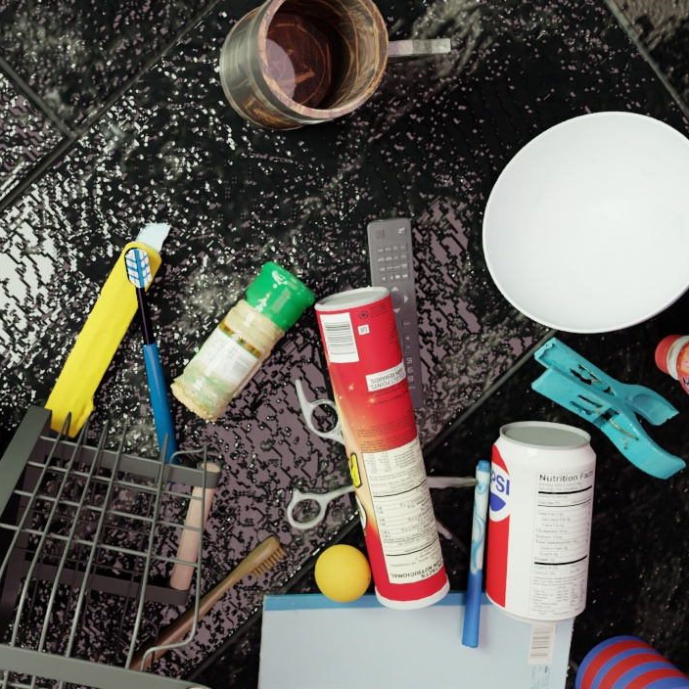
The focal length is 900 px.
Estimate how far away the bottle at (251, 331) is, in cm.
59.8
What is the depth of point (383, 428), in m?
0.59
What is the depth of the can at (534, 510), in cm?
65.0
